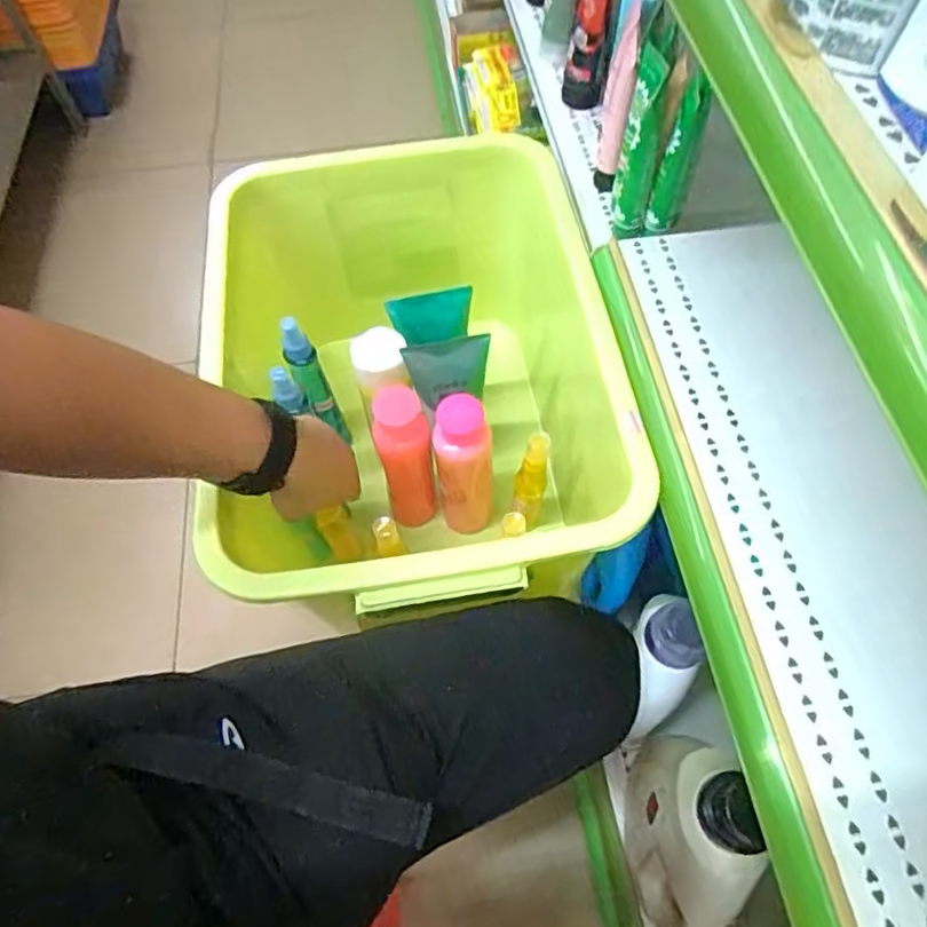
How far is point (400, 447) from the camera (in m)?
0.704
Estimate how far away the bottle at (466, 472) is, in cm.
71.4
